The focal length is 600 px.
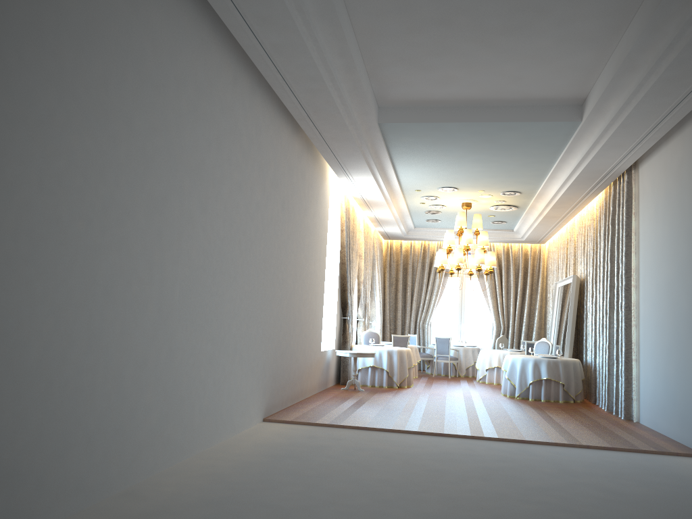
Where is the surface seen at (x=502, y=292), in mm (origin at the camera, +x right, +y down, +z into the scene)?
(4820, 1010, 18464)

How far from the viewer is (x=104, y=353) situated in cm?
424

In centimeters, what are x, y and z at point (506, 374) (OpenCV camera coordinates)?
(329, 236, 1229)

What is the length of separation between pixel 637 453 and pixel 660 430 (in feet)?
5.56

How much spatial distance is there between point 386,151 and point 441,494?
21.4ft

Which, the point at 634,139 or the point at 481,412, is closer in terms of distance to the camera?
the point at 634,139

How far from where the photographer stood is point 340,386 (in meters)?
12.5

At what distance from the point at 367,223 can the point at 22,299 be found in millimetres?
12893

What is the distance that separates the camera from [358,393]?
11.4m

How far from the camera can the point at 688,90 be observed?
661 centimetres

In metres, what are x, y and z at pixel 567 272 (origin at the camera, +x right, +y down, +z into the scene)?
(5.49, 0.33, 14.82)

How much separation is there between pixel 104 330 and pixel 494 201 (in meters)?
11.1

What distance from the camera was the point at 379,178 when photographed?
11486mm

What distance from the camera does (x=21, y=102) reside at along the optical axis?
11.0 feet

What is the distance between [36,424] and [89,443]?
609 millimetres

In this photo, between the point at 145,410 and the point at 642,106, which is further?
the point at 642,106

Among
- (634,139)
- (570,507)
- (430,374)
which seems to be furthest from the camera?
(430,374)

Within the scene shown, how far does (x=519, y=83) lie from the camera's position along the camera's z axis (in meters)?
7.87

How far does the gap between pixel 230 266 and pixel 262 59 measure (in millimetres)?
2253

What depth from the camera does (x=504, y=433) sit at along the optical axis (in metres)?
7.77

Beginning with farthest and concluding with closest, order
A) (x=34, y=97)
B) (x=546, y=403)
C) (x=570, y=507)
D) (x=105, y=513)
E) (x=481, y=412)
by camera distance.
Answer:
1. (x=546, y=403)
2. (x=481, y=412)
3. (x=570, y=507)
4. (x=105, y=513)
5. (x=34, y=97)

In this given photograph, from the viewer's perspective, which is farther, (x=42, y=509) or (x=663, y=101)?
(x=663, y=101)

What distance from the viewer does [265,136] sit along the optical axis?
301 inches
